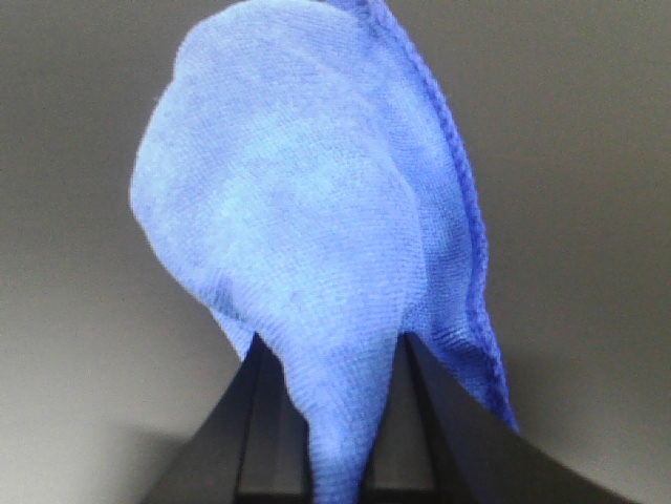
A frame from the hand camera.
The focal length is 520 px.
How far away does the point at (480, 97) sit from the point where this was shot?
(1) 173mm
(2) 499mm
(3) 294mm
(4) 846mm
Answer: (1) 173mm
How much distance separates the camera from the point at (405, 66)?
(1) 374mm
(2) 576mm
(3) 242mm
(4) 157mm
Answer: (4) 157mm
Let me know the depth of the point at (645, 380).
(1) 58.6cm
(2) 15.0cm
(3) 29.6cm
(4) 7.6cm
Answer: (2) 15.0cm
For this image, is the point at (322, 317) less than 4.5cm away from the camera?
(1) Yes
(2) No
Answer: (2) No
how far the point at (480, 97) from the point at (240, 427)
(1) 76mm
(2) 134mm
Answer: (2) 134mm
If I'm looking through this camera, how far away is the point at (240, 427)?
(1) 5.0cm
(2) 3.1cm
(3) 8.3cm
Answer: (3) 8.3cm
